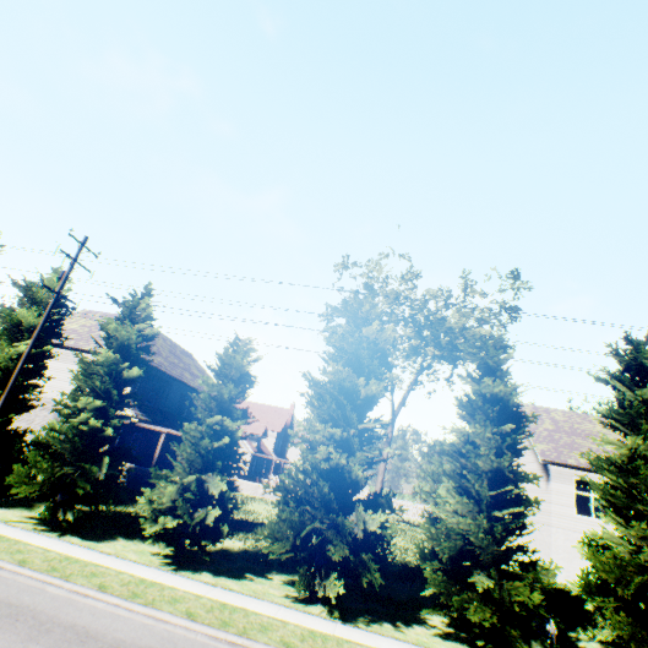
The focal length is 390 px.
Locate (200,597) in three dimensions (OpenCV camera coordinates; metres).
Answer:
(-3.67, 8.11, 11.83)

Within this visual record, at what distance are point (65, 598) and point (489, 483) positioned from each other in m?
13.2

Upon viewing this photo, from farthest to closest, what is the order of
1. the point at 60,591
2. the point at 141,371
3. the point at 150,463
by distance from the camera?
the point at 150,463
the point at 141,371
the point at 60,591

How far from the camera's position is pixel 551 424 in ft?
88.4

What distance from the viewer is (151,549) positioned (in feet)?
52.3

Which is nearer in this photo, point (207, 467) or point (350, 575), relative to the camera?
point (350, 575)

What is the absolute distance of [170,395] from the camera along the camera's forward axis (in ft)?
97.9

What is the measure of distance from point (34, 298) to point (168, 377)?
11.4 meters

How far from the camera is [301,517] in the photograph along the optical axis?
536 inches

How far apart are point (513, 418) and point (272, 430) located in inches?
1963

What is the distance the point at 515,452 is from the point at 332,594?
25.8ft

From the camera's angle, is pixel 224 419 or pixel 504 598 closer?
pixel 504 598

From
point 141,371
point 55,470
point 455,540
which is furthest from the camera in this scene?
point 141,371

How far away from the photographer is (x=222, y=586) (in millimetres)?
13197

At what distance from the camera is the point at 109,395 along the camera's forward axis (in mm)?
17417

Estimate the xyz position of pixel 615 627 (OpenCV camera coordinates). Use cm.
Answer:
(868, 908, 1196)

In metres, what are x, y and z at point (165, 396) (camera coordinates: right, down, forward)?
(-11.74, 5.43, 29.21)

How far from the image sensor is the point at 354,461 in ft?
47.5

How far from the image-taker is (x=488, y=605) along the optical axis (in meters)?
12.5

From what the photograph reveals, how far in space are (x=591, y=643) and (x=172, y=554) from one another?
51.9 feet

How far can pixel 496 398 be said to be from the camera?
15320 mm

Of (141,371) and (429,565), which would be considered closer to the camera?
(429,565)

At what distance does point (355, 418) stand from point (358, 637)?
6.26 metres
